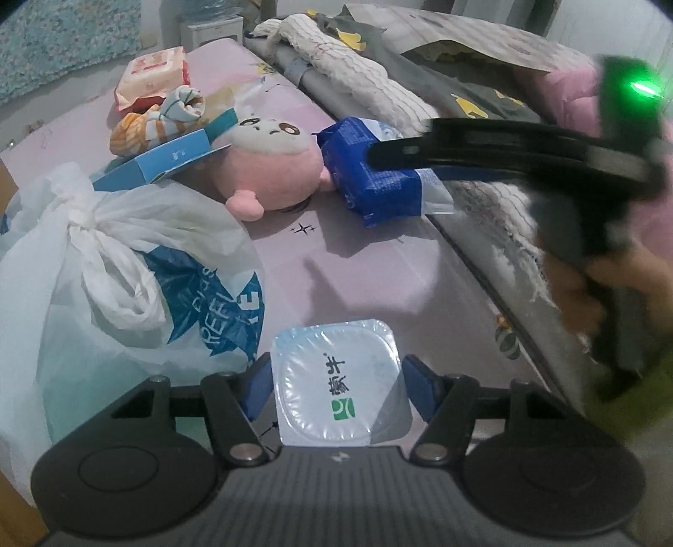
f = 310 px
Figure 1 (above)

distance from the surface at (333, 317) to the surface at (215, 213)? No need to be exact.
Roughly 11 centimeters
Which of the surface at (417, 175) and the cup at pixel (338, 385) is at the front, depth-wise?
The cup at pixel (338, 385)
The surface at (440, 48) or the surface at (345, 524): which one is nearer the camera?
The surface at (345, 524)
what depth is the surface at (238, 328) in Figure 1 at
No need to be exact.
Roughly 15 centimeters
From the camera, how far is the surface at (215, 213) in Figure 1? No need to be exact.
Roughly 18 centimeters
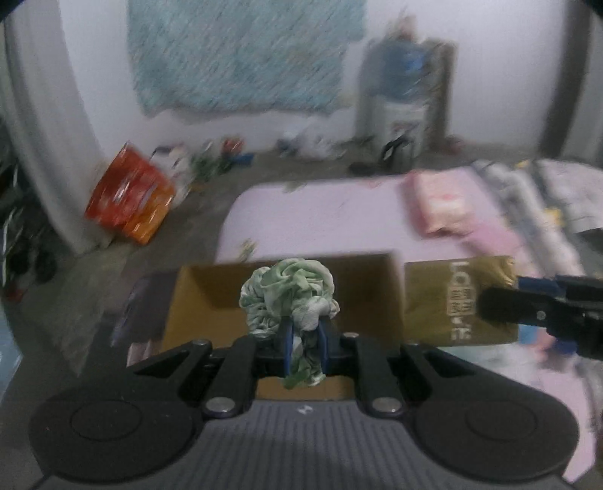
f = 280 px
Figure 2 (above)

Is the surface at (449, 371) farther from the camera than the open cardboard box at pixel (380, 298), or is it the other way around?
The open cardboard box at pixel (380, 298)
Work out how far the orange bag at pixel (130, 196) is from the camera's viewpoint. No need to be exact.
Roughly 112 centimeters
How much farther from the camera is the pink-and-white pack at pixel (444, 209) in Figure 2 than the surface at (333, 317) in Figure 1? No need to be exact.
27 centimeters
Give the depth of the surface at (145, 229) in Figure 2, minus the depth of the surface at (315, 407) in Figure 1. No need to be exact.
108 centimeters
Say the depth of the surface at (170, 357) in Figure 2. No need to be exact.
Roughly 8 centimeters
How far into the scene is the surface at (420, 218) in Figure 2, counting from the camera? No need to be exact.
Roughly 53 centimeters
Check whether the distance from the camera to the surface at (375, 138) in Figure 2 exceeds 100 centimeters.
Yes
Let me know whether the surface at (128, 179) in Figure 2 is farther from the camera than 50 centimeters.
Yes
